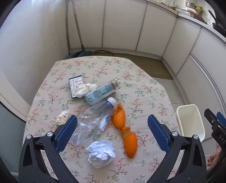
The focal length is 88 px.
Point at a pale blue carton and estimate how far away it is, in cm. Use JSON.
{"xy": [101, 93], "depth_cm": 26.8}
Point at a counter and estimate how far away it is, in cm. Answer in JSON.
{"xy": [141, 87], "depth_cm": 36.9}
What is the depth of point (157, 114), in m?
0.295
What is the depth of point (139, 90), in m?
0.358
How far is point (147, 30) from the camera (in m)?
0.728
